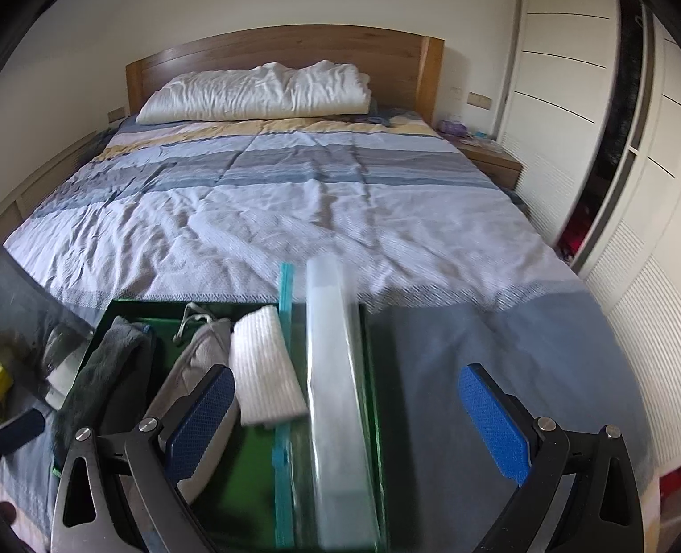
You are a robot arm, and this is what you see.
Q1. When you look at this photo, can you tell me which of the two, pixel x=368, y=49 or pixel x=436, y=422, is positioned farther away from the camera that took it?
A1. pixel x=368, y=49

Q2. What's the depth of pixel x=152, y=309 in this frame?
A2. around 26.6cm

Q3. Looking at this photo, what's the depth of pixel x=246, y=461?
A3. around 17.8cm

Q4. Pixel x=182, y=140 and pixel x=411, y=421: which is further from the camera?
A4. pixel x=182, y=140

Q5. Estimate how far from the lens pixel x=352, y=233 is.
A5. around 40.7cm

